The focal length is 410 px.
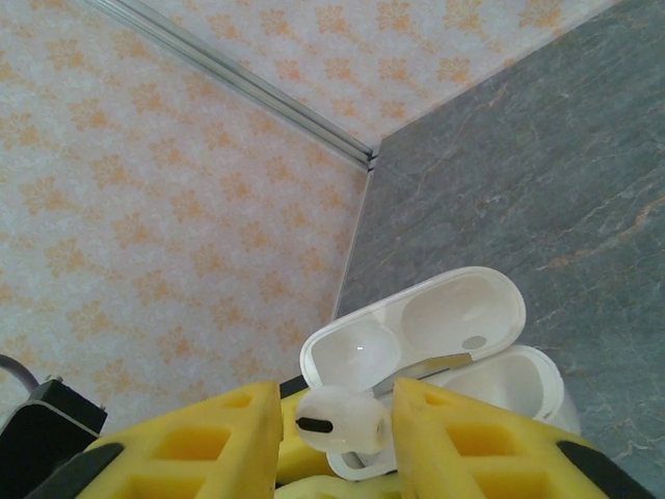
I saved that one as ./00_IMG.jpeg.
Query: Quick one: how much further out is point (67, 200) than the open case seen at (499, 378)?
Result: Roughly 19.4 inches
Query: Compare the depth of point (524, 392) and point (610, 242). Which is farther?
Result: Point (610, 242)
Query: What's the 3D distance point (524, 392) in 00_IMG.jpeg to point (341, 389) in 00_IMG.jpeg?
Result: Roughly 1.6 inches
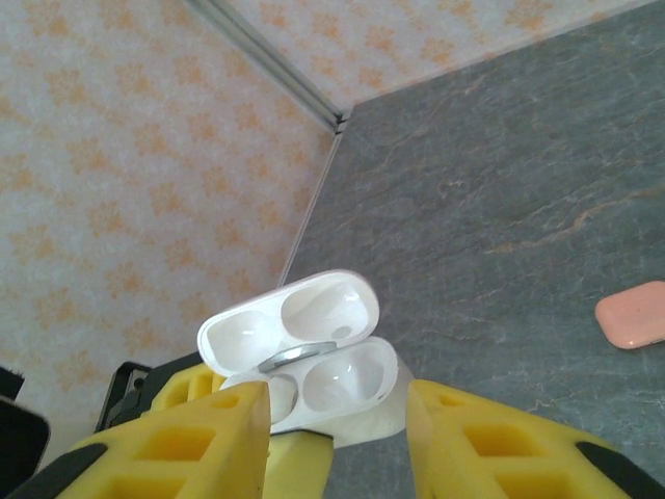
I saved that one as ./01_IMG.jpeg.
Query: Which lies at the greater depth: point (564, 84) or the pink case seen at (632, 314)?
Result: Point (564, 84)
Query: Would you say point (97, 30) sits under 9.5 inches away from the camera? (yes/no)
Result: No
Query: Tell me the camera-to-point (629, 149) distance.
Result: Roughly 15.7 inches
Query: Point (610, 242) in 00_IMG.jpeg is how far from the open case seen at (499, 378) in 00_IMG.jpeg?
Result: Roughly 13.2 inches
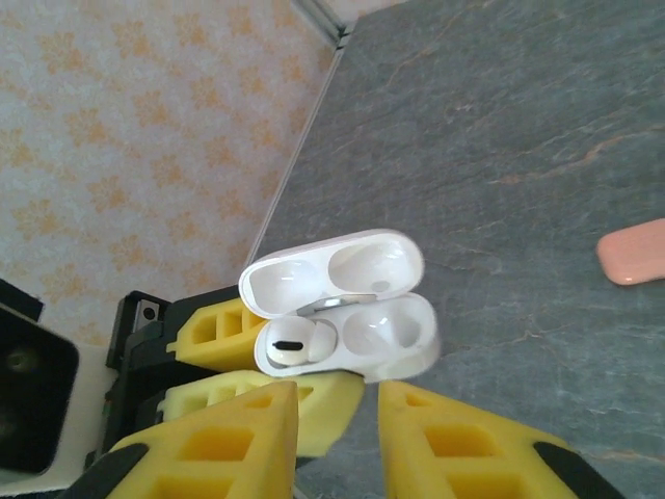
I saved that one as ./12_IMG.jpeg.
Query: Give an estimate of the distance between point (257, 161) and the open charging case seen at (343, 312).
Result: Roughly 26.2 inches
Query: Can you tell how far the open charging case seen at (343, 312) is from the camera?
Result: Roughly 5.2 inches
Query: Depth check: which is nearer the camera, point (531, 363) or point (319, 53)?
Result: Point (531, 363)
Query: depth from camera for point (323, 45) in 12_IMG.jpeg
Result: Roughly 31.9 inches
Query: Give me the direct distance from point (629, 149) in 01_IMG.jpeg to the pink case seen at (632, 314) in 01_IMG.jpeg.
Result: Roughly 7.0 inches
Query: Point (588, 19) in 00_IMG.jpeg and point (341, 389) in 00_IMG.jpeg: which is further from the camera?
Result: Point (588, 19) in 00_IMG.jpeg
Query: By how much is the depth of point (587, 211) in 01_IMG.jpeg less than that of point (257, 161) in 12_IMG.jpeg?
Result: 14.0 inches
